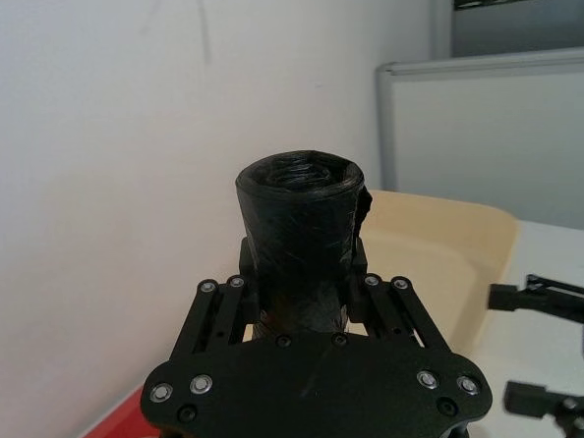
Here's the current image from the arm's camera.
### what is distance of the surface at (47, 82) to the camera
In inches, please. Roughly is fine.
about 12in

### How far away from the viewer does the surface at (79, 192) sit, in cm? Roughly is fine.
about 36cm

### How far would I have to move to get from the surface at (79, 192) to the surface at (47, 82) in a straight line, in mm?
about 99mm

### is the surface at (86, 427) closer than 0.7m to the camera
yes

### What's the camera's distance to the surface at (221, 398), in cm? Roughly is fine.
about 10cm

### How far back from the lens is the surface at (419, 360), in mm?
about 110mm

